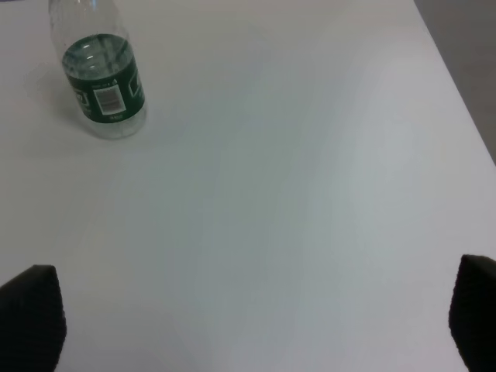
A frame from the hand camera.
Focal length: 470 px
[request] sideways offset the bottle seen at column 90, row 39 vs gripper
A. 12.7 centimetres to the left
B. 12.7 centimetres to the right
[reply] A.
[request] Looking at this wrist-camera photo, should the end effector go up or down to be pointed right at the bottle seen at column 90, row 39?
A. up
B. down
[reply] A.
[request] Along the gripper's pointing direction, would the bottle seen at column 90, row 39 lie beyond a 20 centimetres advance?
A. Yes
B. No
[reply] A.
